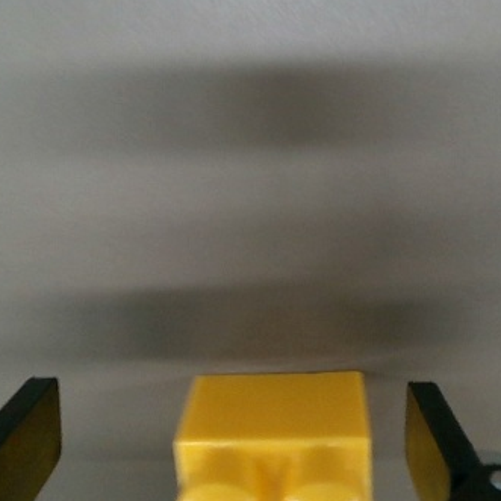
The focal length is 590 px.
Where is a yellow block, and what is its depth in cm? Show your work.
Position in the image: (270, 445)
Opposite edges: (174, 450), (370, 450)
Size in pixels = 370 - 174 = 196 px
Actual size ≈ 6.3 cm
Depth = focal length · actual size / size in pixels = 590 · 6.3 / 196 = 19.0 cm
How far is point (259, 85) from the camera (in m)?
0.194
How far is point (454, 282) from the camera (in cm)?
20.9
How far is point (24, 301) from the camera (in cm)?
21.6
